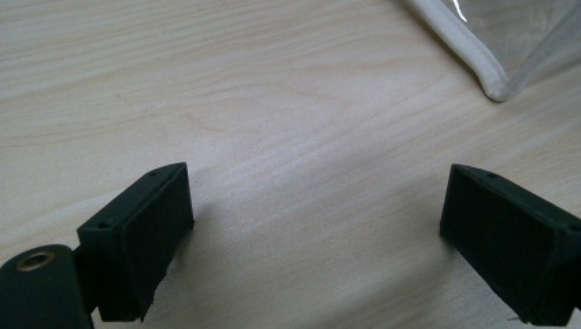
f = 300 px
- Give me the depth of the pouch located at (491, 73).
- Around 5.0 inches
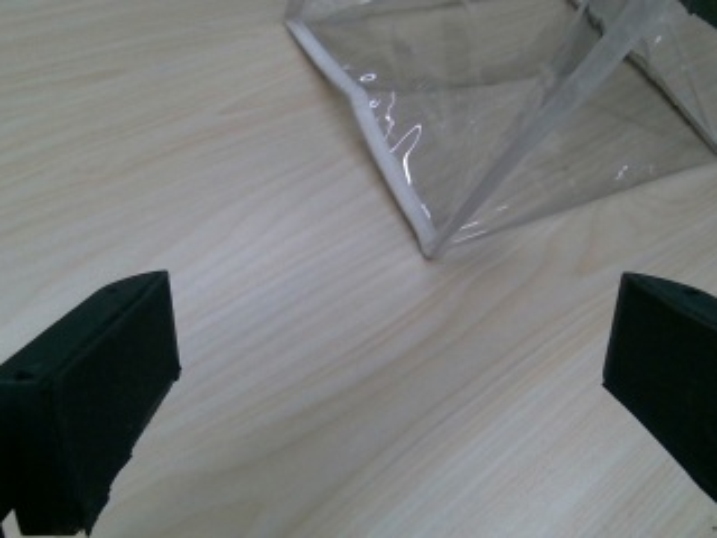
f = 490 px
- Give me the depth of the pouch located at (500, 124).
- Around 12.5 inches
